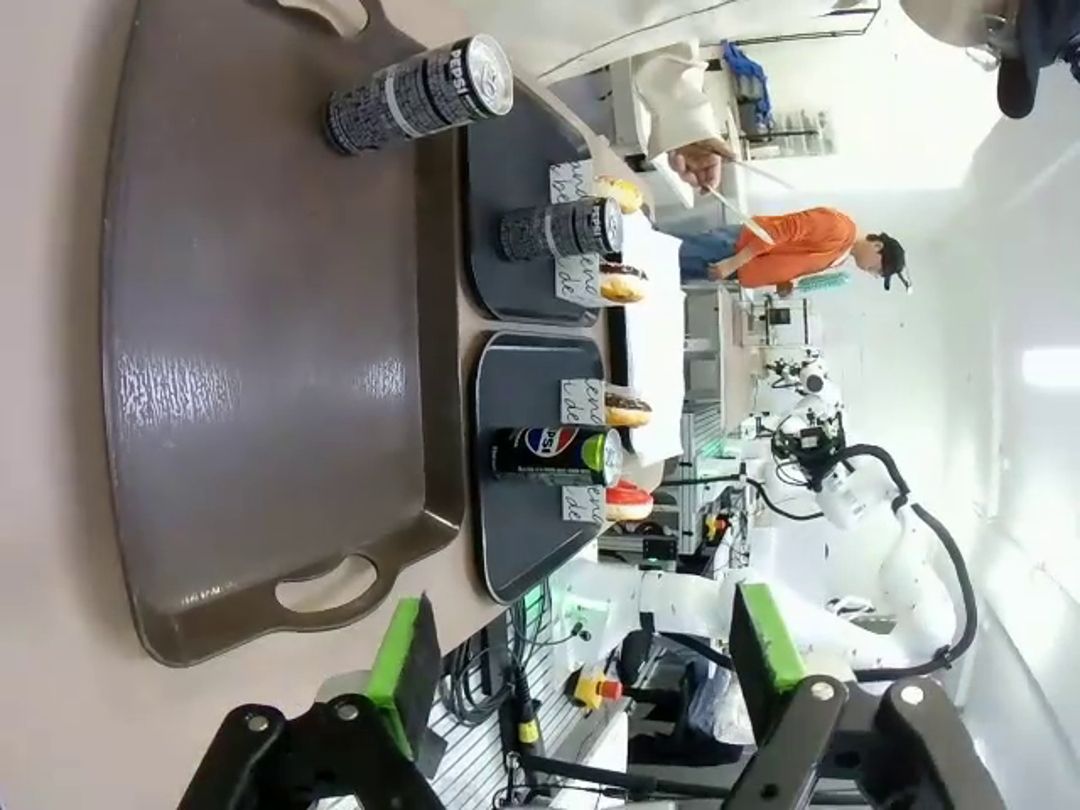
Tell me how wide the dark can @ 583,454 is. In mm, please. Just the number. 50
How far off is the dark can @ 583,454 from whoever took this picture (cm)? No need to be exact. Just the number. 51
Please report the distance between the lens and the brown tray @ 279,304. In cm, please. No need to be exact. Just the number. 33
